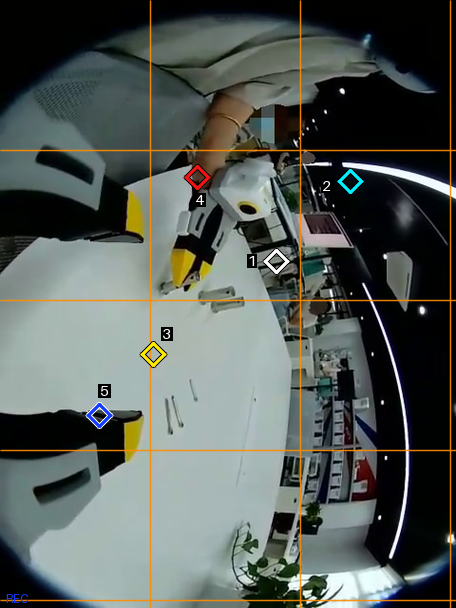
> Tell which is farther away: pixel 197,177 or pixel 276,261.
pixel 276,261
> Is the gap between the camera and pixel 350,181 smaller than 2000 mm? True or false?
false
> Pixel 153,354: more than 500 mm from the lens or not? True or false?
false
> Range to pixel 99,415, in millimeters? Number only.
76
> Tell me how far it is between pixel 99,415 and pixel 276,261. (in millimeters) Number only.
2329
